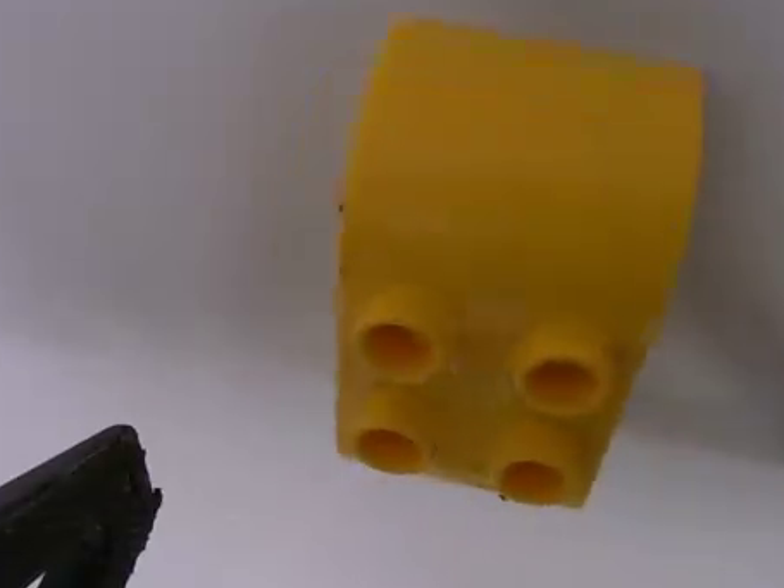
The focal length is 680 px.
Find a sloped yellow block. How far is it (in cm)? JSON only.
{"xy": [514, 207], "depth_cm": 6.0}
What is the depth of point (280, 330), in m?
0.10
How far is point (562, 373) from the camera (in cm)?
6.5
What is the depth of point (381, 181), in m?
0.06
